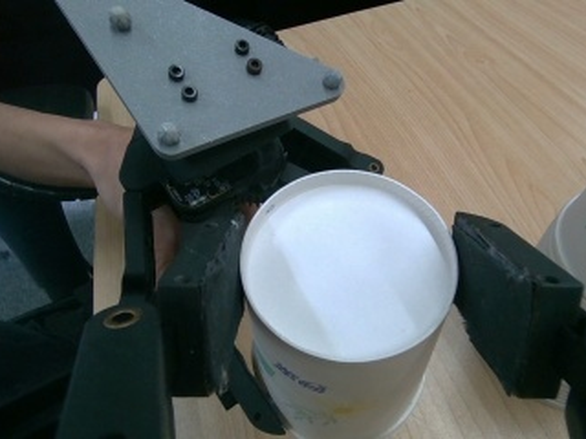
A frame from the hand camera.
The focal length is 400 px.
**how far between pixel 103,341 and pixel 156,249
Answer in cm. Answer in JSON.**
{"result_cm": 11.6}

**Range to pixel 242,419? Answer in cm. Answer in JSON.**
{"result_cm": 22.2}

**Measure the straight-line distance from pixel 257,278 to pixel 246,70. Answer in cm. Answer in JSON.**
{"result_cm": 6.0}

**Where along the depth axis is pixel 156,249, counting from the camera? Answer in cm. Answer in JSON.**
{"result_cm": 17.4}

